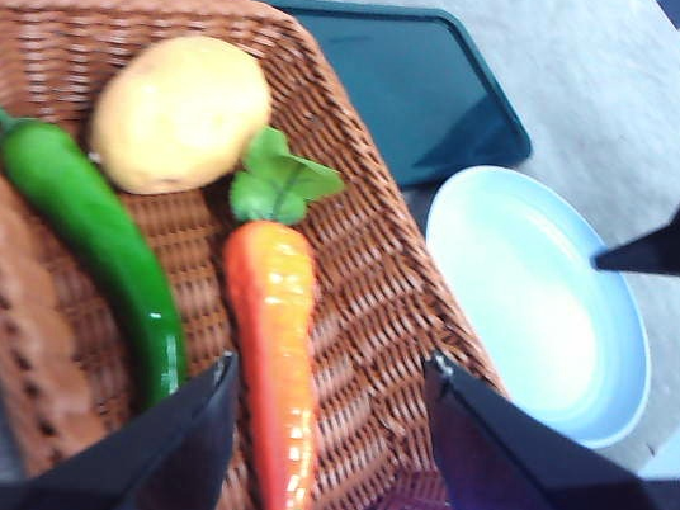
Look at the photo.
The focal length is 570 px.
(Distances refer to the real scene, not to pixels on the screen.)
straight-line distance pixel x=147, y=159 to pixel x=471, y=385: 19.1 centimetres.
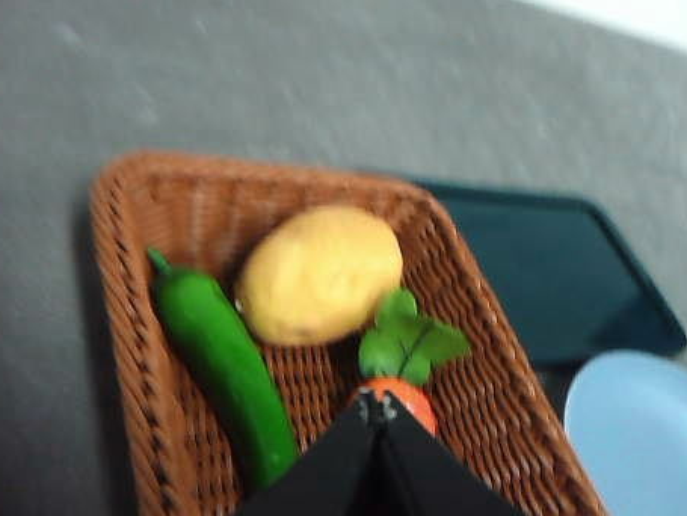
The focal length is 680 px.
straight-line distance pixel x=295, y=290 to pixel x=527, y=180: 34.7 centimetres.
